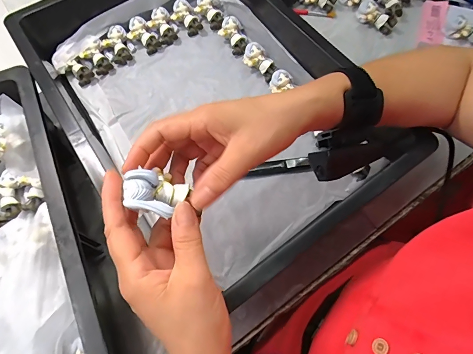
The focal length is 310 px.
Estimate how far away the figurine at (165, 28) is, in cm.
49.7
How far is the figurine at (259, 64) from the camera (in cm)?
46.4
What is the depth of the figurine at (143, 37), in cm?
49.0
